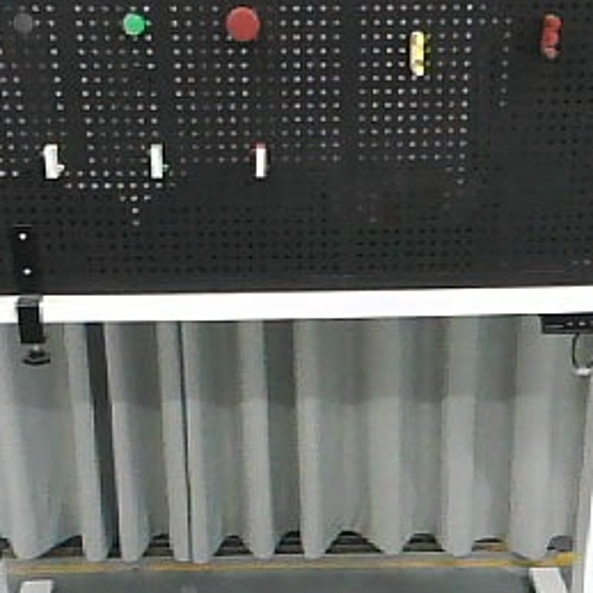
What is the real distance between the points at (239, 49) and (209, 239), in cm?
23.5
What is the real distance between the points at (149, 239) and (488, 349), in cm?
99.1
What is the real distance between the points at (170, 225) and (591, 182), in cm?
54.2
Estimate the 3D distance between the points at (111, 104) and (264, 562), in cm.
128.3
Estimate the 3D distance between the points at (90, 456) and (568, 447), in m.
0.997
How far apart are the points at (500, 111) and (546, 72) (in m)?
0.072
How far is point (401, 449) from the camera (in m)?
2.299
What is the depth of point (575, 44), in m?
1.331
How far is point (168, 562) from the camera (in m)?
2.390
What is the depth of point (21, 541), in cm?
237.4
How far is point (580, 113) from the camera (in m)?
1.405
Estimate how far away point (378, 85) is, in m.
1.352
